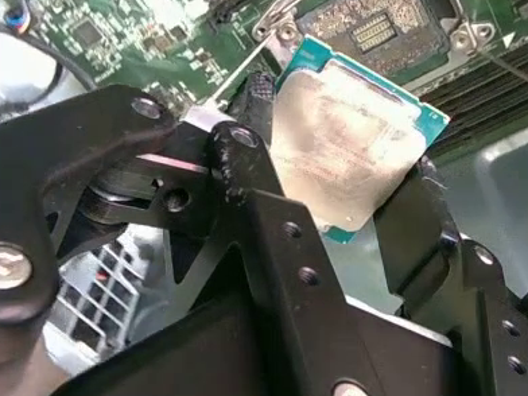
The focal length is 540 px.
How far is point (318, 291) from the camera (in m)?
0.08
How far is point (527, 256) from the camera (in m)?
0.23
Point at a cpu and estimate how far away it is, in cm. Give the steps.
Pixel: (345, 146)
Edge pixels: (274, 106), (399, 182)
Span in the image = sqrt((399 - 274)**2 + (182 - 106)**2) = 146 px
Real span ~ 4.1 cm
Depth = focal length * real span / span in the image = 540 * 4.1 / 146 = 15.2 cm
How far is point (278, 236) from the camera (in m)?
0.08
